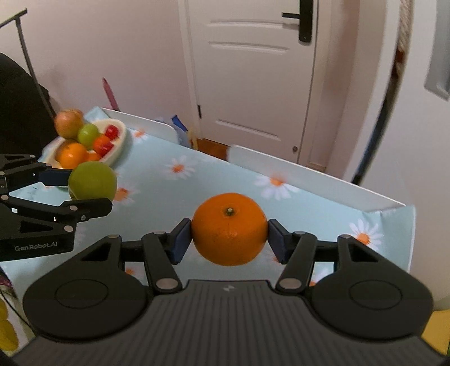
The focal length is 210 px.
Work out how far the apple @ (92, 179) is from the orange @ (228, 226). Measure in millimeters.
136 mm
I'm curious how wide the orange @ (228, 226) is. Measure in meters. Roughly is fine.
0.05 m
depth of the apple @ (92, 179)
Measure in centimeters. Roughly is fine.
17 cm
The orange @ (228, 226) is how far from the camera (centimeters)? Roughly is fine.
12 cm
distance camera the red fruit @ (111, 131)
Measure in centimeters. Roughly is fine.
38 cm
